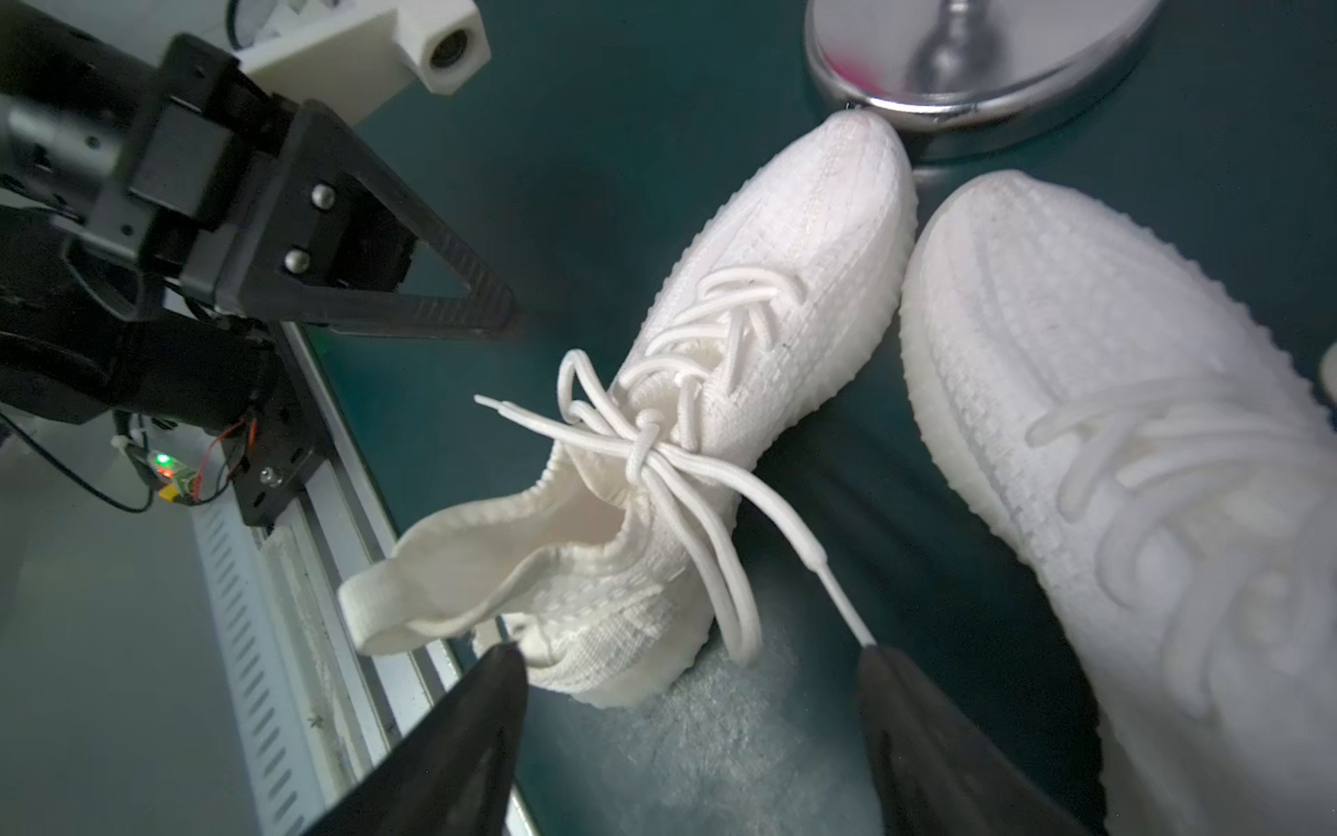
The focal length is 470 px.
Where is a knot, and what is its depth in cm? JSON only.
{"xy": [647, 419], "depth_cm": 15.0}
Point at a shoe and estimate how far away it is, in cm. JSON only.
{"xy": [1125, 428], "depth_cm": 11.8}
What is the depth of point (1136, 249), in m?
0.146
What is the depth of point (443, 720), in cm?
7.3
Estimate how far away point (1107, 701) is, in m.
0.112
